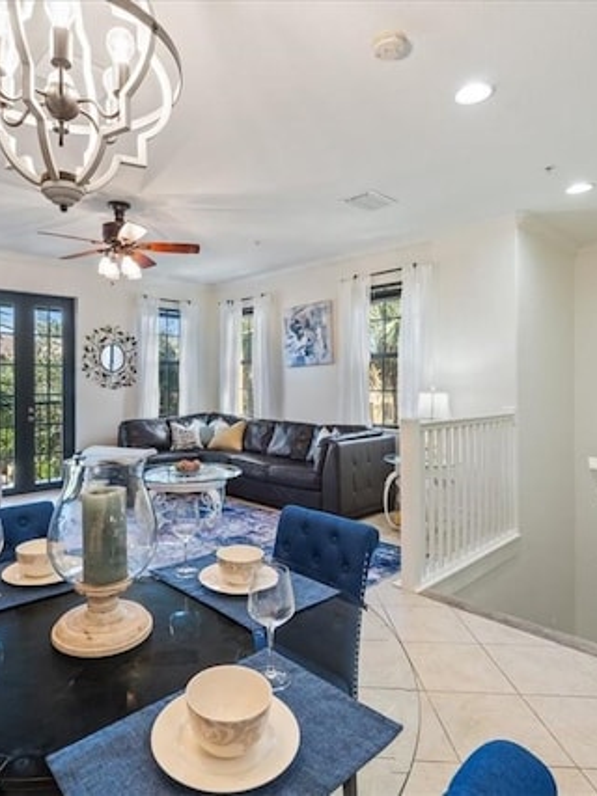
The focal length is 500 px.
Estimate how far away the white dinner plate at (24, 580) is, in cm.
150.7
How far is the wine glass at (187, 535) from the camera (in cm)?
170.5
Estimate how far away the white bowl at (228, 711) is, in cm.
85.5
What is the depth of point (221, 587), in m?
1.481
